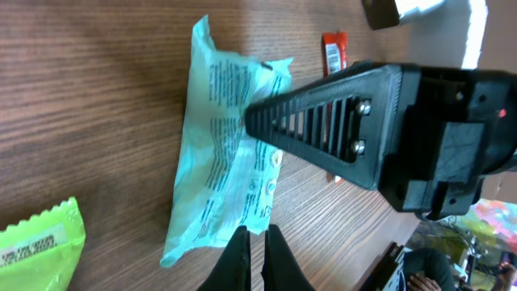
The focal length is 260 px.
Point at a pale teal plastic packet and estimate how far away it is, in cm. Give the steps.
Location: (229, 166)
Endpoints: (181, 140), (281, 154)
Apparent size = √((281 - 181)² + (154 - 140)²) = 101 px
True size ≈ 6.4 cm
Distance from the camera = focal length × true size / apparent size = 260 × 6.4 / 101 = 16.5 cm
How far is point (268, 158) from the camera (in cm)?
16.7
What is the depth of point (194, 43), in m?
0.127
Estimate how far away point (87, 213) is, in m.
0.128
